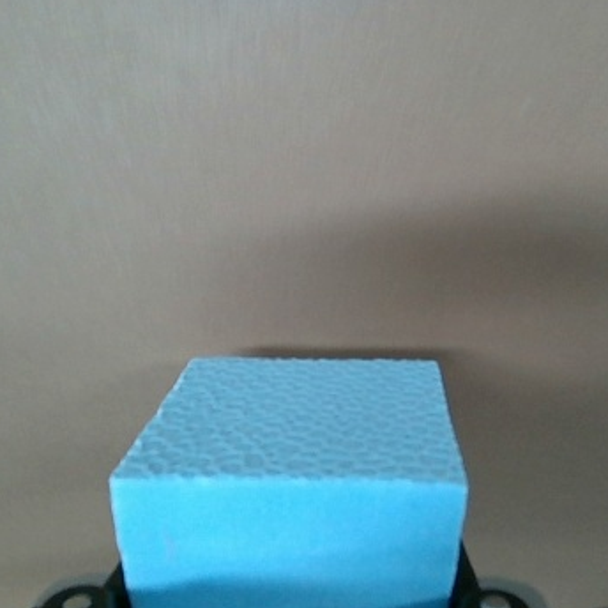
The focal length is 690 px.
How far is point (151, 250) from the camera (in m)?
0.186
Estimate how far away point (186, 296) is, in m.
0.188
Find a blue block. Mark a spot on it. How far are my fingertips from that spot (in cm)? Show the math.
Where the fingertips would meet: at (309, 541), depth ≈ 16.4 cm
Blue block: at (288, 497), depth ≈ 11.2 cm
Ahead = object depth - fingertip depth = 11.2 - 16.4 = -5.2 cm
Right of the fingertips ≈ 0.0 cm
Down from the fingertips ≈ -2.6 cm
Total distance = √(ahead² + right² + down²) = √((-5.2)² + 0.0² + (-2.6)²) = 5.8 cm
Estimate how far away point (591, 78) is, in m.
0.173
